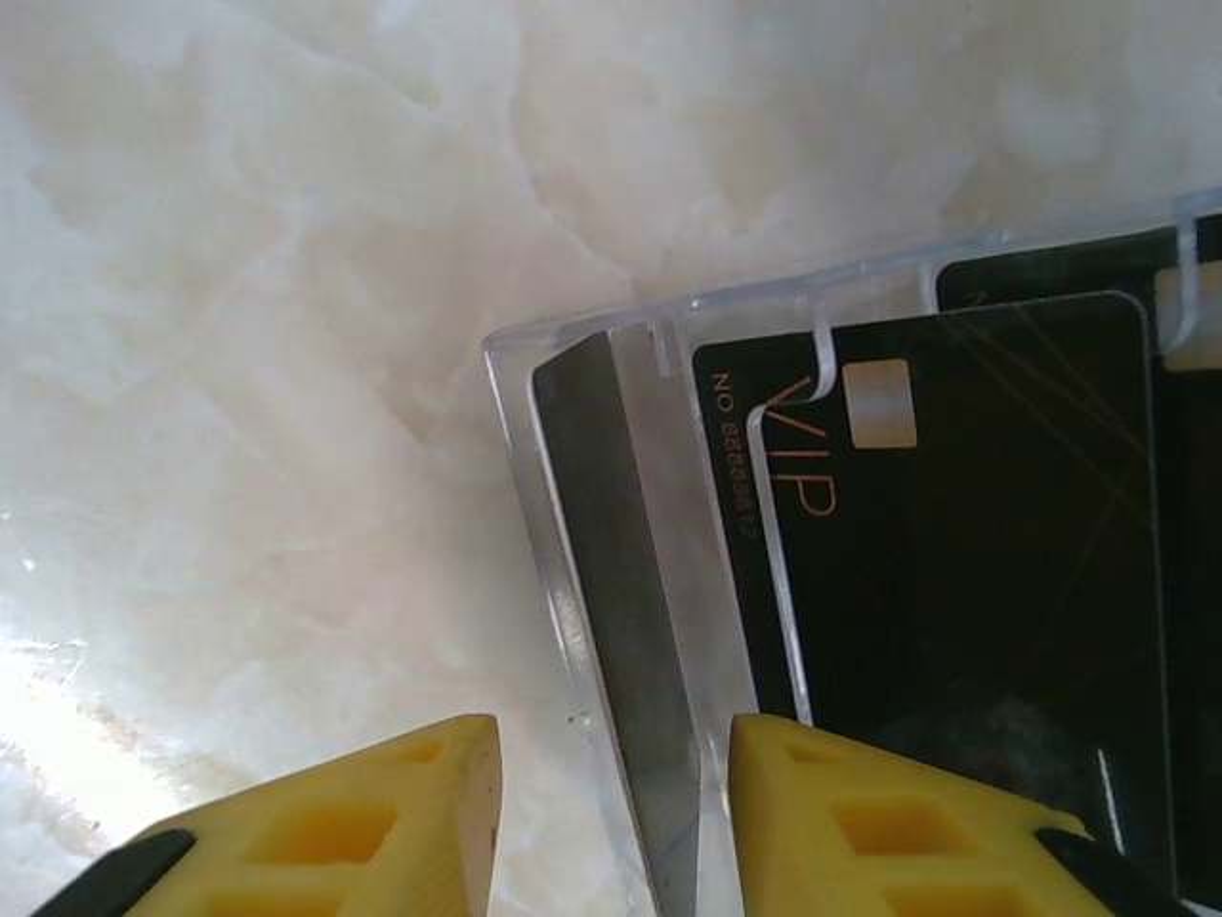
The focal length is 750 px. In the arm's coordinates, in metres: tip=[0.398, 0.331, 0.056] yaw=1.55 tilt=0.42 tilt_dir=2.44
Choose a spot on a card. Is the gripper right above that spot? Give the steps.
Card: at (974, 558)
Where the gripper would land: (547, 631)
Offset right in the image ≈ 0.039 m
Offset up in the image ≈ 0.025 m
Image right, in the arm's axes = (cos(yaw), sin(yaw)) = (cos(1.55), sin(1.55)) = (0.021, 1.000)
Image up, in the arm's axes = (-sin(yaw), cos(yaw)) = (-1.000, 0.021)
Move = offset right · image right + offset up · image up = 0.039 · (0.021, 1.000) + 0.025 · (-1.000, 0.021) = (-0.024, 0.040) m
New position = tip + move = (0.398, 0.331) + (-0.024, 0.040) = (0.374, 0.371) m
Length of the move = √((-0.024)² + 0.040²) = 0.047 m
Lined up (within 0.02 m)? 0.047 ≥ 0.02, so no
